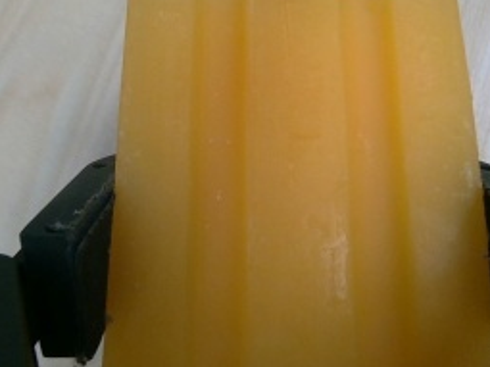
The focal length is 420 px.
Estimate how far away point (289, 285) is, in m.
0.07
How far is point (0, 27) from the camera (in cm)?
16.5
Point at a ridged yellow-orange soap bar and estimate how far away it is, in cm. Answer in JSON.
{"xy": [298, 243], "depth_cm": 7.5}
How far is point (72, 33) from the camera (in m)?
0.16
